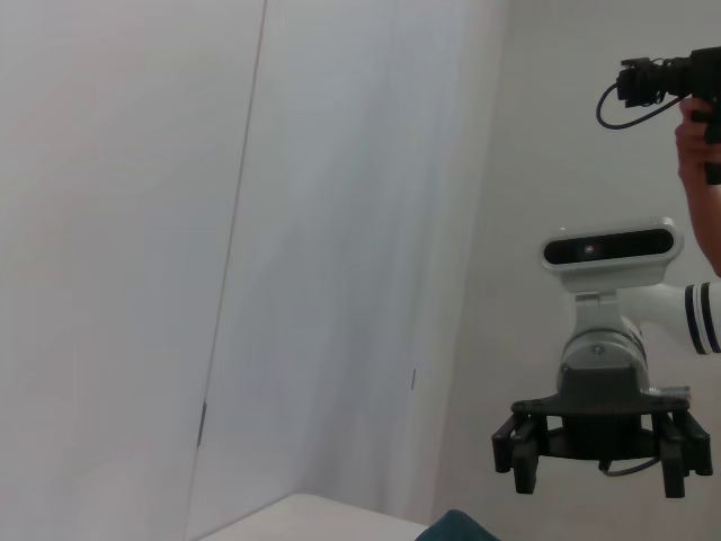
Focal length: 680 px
Kindly provide the distance between the spot at pixel [73, 494] and the spot at pixel [386, 242].
a: 0.4 m
b: 0.6 m
b
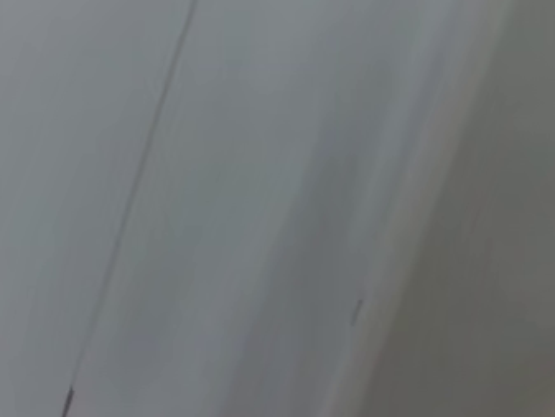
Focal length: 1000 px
Kindly provide the distance between the spot at pixel [371, 139] and the spot at pixel [7, 289].
a: 0.6 m
b: 1.1 m
a
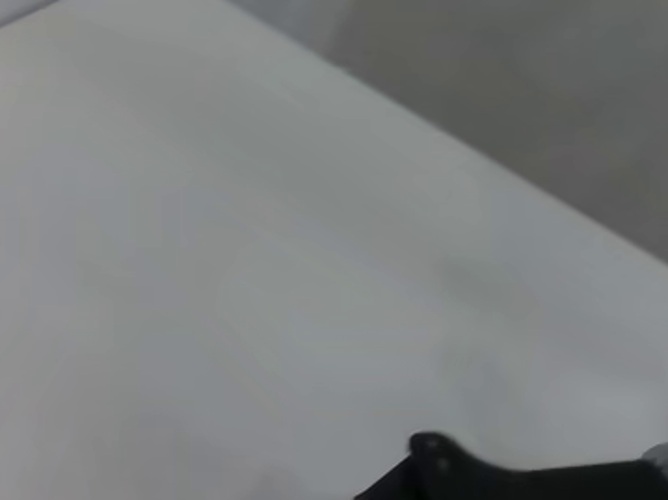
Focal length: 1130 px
Kindly provide the distance between the spot at pixel [302, 307] and the spot at pixel [438, 92].
a: 2.7 m
b: 4.4 m
c: 1.0 m
d: 1.6 m
c
